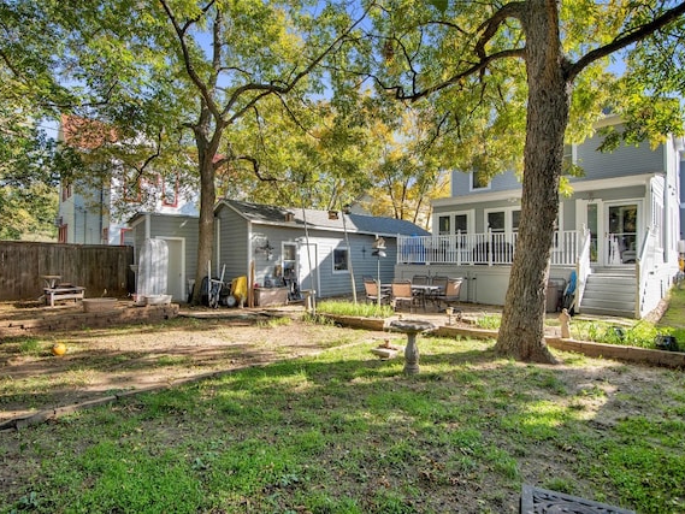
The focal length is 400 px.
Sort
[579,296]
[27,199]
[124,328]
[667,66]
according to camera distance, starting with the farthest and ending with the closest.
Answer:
[27,199]
[579,296]
[124,328]
[667,66]

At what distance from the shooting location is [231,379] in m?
5.04

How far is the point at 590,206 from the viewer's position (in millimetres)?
13669

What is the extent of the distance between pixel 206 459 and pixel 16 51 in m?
9.19

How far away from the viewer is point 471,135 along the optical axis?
10.6 m

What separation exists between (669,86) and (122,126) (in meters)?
11.6

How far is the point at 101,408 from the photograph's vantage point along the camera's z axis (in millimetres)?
4052

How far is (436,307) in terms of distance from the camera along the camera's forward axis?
40.2 feet

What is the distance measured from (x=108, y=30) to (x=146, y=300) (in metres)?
6.36

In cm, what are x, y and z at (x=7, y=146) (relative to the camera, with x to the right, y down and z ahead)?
(-1023, -339, 1184)

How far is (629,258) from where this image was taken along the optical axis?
13009mm

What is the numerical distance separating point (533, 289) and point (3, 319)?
34.8 ft

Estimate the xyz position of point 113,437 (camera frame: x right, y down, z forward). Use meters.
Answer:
(-1.98, 1.56, 3.37)

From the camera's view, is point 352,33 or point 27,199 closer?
point 352,33

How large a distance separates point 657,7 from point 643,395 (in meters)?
6.30

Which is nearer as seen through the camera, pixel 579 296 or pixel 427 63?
pixel 427 63

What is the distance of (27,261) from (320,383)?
43.4 feet

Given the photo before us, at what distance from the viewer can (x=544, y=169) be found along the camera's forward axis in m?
5.76

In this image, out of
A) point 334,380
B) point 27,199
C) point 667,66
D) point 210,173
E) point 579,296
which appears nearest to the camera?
point 334,380

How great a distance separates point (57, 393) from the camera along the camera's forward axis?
15.0ft

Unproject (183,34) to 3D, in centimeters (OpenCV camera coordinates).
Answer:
(-396, -555, 975)

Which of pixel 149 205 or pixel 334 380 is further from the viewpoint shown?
pixel 149 205

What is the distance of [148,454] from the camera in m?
3.07
